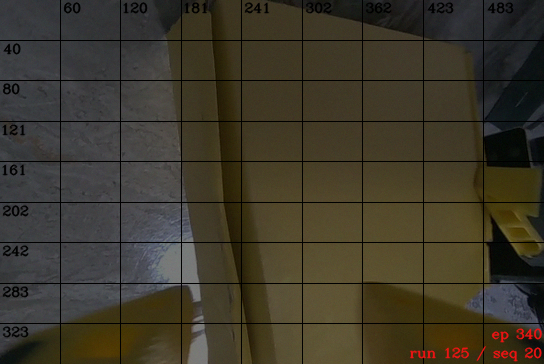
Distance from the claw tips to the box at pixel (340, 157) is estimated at 70 millimetres.
